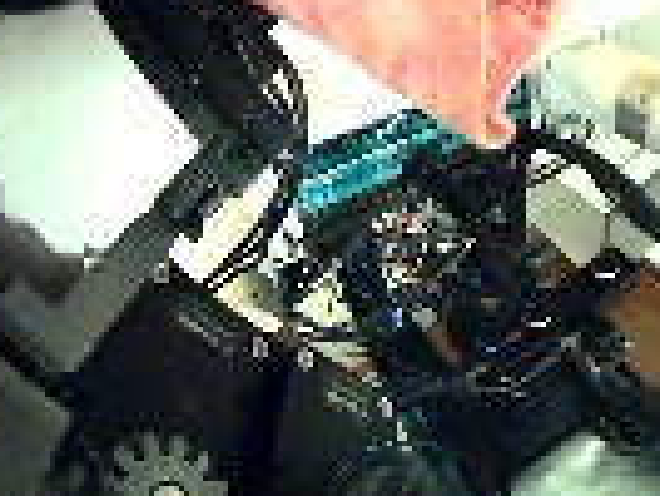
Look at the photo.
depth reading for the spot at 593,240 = 1086 mm
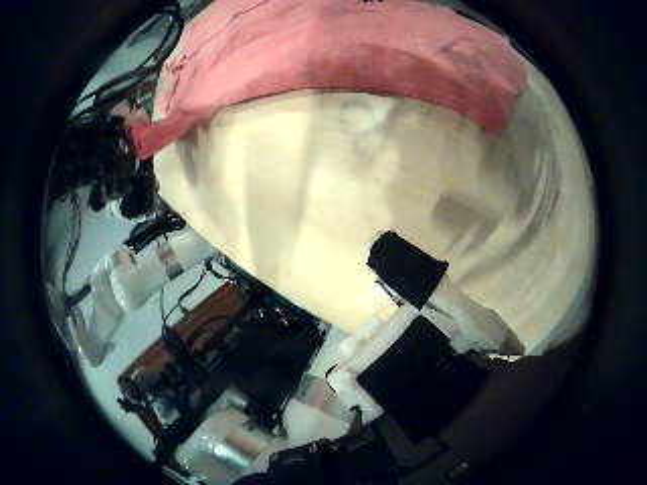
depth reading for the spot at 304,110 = 104 mm
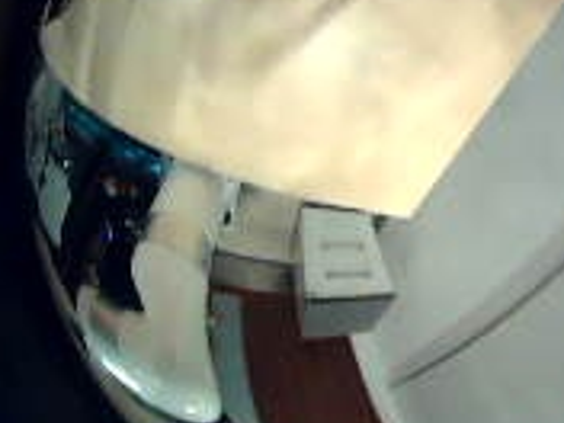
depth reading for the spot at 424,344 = 932 mm
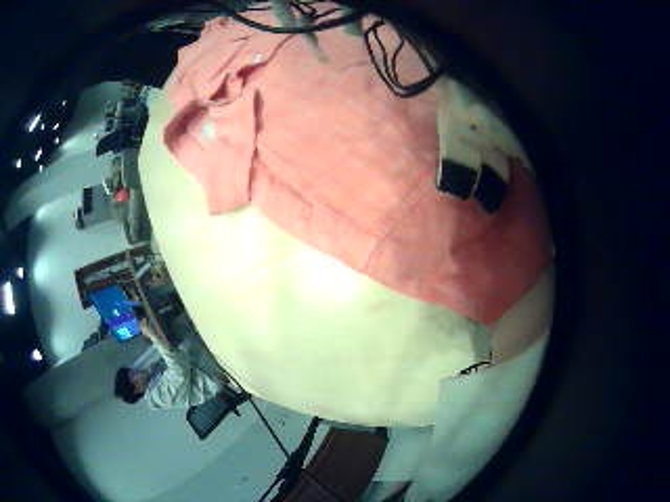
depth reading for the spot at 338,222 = 90 mm
